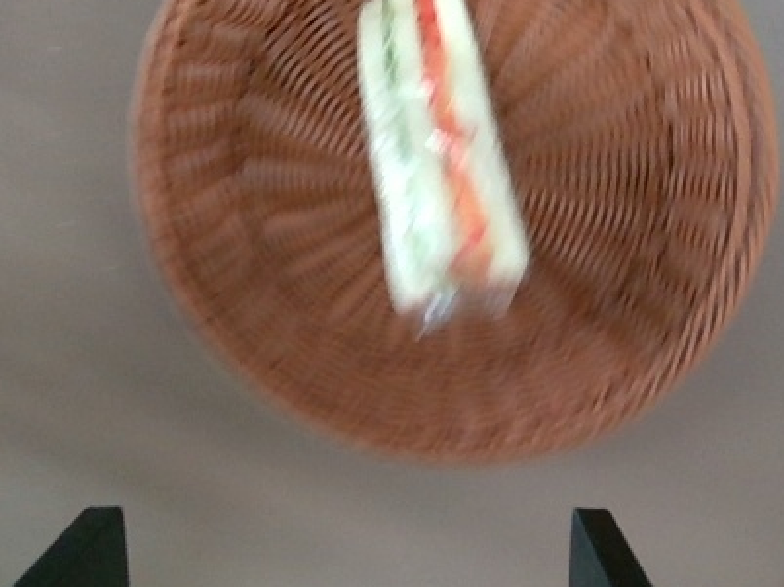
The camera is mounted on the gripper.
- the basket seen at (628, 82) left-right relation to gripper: Right
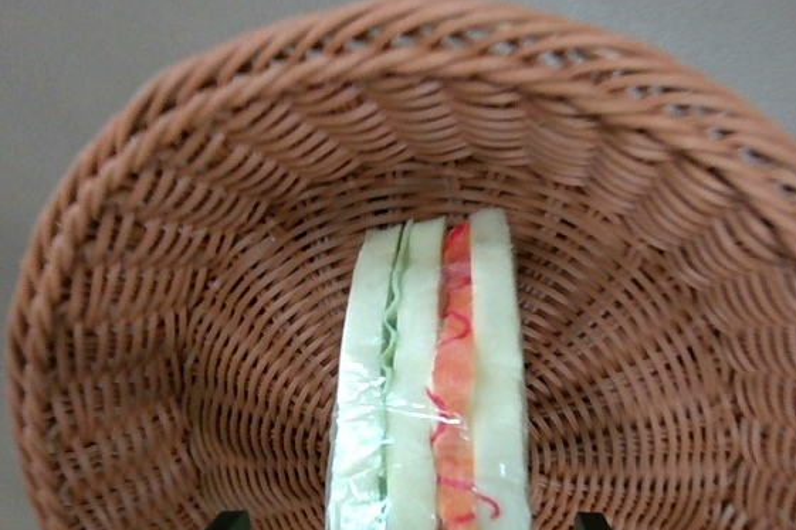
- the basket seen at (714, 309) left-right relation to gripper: Right
